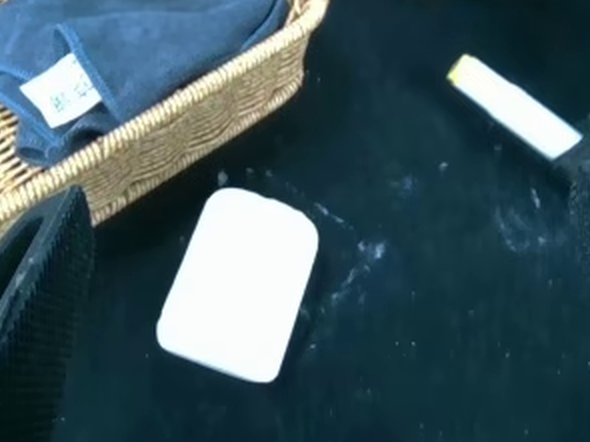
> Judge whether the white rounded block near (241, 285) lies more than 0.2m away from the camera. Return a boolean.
True
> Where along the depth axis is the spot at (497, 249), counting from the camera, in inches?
14
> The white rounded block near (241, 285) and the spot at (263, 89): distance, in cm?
10
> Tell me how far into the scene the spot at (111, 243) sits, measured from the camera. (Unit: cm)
32
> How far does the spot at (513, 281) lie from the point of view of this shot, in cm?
35
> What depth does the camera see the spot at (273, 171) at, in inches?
14
